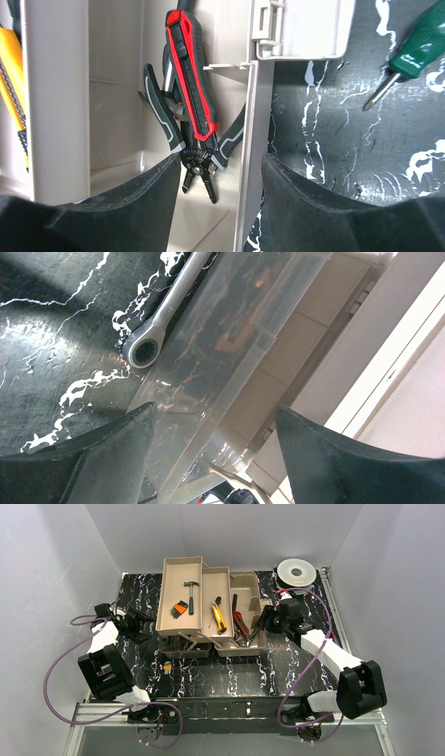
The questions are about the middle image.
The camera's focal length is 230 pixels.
After going 10 cm forward, am I still short of the translucent lid at pixel 209,362? True or false? -> False.
What's the lateral misalignment of the translucent lid at pixel 209,362 relative to the jaws? Use a full sentence. -> The left/right displacement of the translucent lid at pixel 209,362 relative to the tool tip is 0.5 cm to the left.
